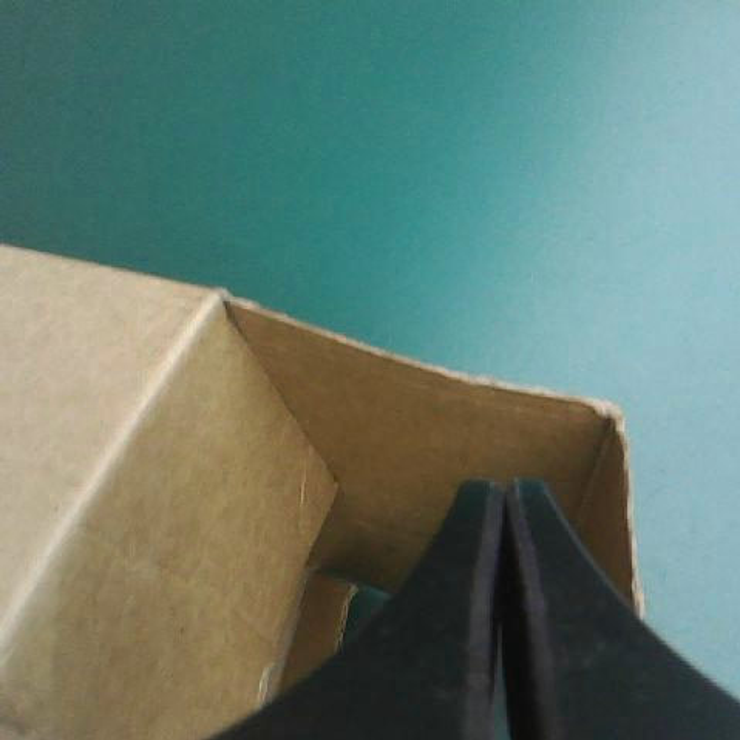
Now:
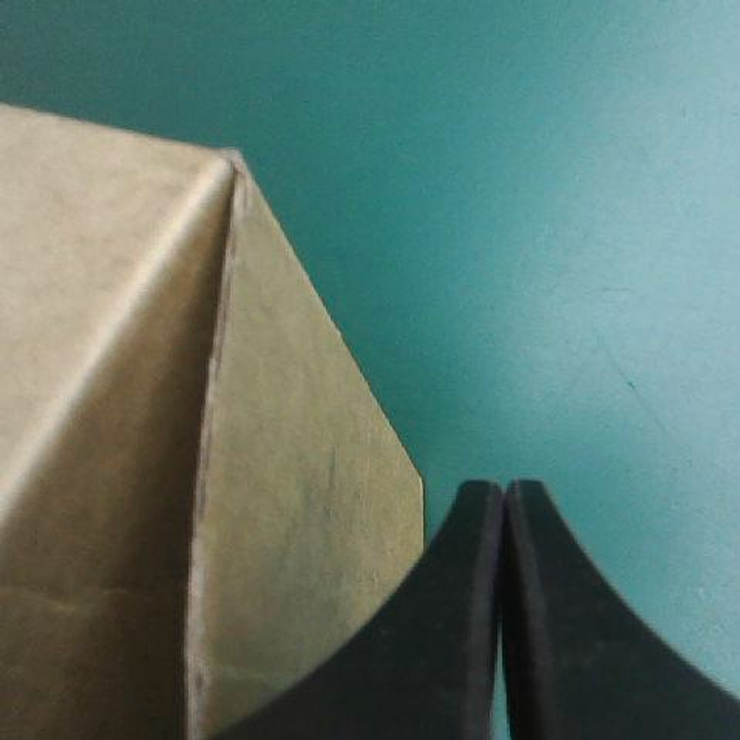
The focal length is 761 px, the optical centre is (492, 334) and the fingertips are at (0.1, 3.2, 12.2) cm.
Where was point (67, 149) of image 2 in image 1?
[119, 286]
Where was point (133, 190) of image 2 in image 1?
[162, 310]
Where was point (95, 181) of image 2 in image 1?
[138, 305]
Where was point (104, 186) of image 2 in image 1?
[144, 307]
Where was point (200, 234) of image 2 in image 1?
[204, 335]
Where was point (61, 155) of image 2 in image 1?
[115, 290]
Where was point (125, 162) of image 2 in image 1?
[156, 295]
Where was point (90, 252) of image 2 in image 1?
[137, 342]
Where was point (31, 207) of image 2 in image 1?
[99, 321]
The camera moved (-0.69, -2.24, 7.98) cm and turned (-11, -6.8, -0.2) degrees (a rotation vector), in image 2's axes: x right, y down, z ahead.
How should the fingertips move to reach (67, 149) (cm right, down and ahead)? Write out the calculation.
In image 1: (119, 286)
Lens distortion: small
With the camera's turn undone = (119, 286) rotated by (11, 6.8, 0.2) degrees = (217, 141)
Shift in x = 217 - 67 = 150 px
Pixels from centre = 217 - 492 = -275 px
Depth = (focal length * move right - pixels from centre * move ahead) / shift = (761 * (-0.69) - (-275) * 7.98) / 150 = (-525.09 - (-2194.5)) / 150 = 1669.41 / 150 = 11.1 cm
Right of the camera = (x - centre x) * depth / focal length = (67 - 492) * 11.1 / 761 = -6.2 cm
Down from the camera = (y - centre y) * depth / focal length = (149 - 334) * 11.1 / 761 = -2.7 cm
Offset = (right, down, depth) - fingertips = (-6.2, -2.7, 11.1) - (0.1, 3.2, 12.2) = (-6.3, -5.9, -1.1) cm
Would closing now pinch that exact spot? no
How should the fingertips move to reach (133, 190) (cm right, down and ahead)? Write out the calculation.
In image 1: (162, 310)
Lens distortion: small
With the camera's turn undone = (162, 310) rotated by (11, 6.8, 0.2) degrees = (258, 164)
Shift in x = 258 - 133 = 125 px
Pixels from centre = 258 - 492 = -234 px
Depth = (focal length * move right - pixels from centre * move ahead) / shift = (761 * (-0.69) - (-234) * 7.98) / 125 = (-525.09 - (-1867.32)) / 125 = 1342.23 / 125 = 10.7 cm
Right of the camera = (x - centre x) * depth / focal length = (133 - 492) * 10.7 / 761 = -5.0 cm
Down from the camera = (y - centre y) * depth / focal length = (190 - 334) * 10.7 / 761 = -2.0 cm
Offset = (right, down, depth) - fingertips = (-5.0, -2.0, 10.7) - (0.1, 3.2, 12.2) = (-5.1, -5.2, -1.5) cm
Would closing now pinch that exact spot? no
